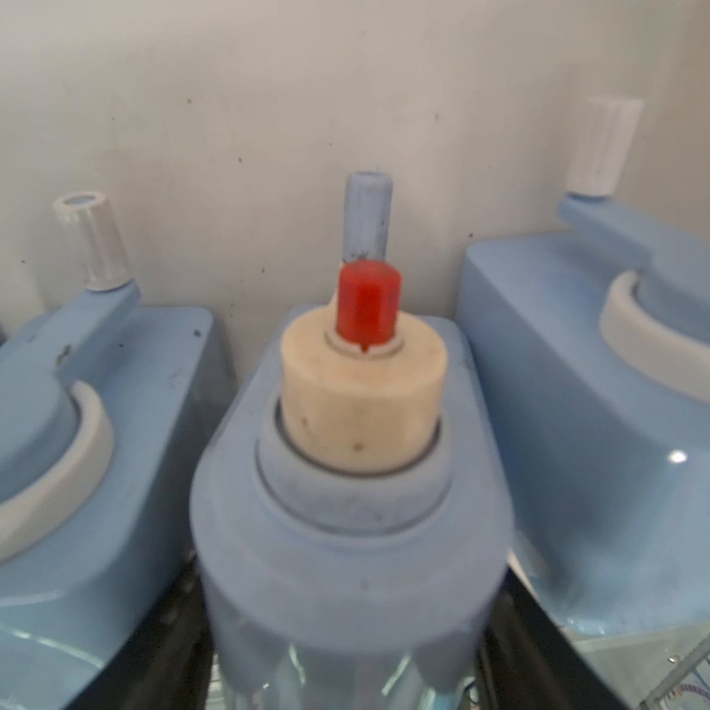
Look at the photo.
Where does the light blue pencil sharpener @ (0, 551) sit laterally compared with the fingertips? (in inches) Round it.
left by 2 inches
